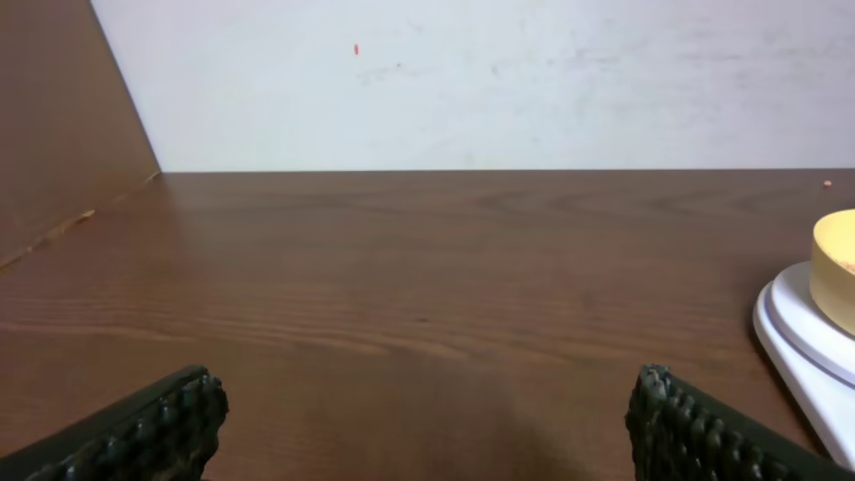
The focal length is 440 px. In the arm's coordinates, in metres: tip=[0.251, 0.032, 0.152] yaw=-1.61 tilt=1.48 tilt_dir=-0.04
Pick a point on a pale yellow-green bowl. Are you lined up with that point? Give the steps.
Pale yellow-green bowl: at (832, 258)
Going straight down, the gripper lands: below the image
Error right in the image ≈ 0.231 m
Error up in the image ≈ 0.143 m
Image right, in the arm's axes = (cos(yaw), sin(yaw)) = (cos(-1.61), sin(-1.61)) = (-0.039, -0.999)
Image up, in the arm's axes = (-sin(yaw), cos(yaw)) = (0.999, -0.039)
Move = error right × image right + error up × image up = 0.231 × (-0.039, -0.999) + 0.143 × (0.999, -0.039) = (0.134, -0.236) m
Target = tip + move = (0.251, 0.032) + (0.134, -0.236) = (0.385, -0.204) m
Length of the move = √(0.134² + (-0.236)²) = 0.271 m
Lined up (within 0.02 m)? 0.271 ≥ 0.02, so no
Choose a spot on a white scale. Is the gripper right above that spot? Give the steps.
White scale: at (808, 346)
Going straight down, the gripper lands: below the image
Error right in the image ≈ 0.223 m
Error up in the image ≈ 0.125 m
Image right, in the arm's axes = (cos(yaw), sin(yaw)) = (cos(-1.61), sin(-1.61)) = (-0.039, -0.999)
Image up, in the arm's axes = (-sin(yaw), cos(yaw)) = (0.999, -0.039)
Move = error right × image right + error up × image up = 0.223 × (-0.039, -0.999) + 0.125 × (0.999, -0.039) = (0.116, -0.228) m
Target = tip + move = (0.251, 0.032) + (0.116, -0.228) = (0.367, -0.196) m
Length of the move = √(0.116² + (-0.228)²) = 0.256 m
Lined up (within 0.02 m)? 0.256 ≥ 0.02, so no
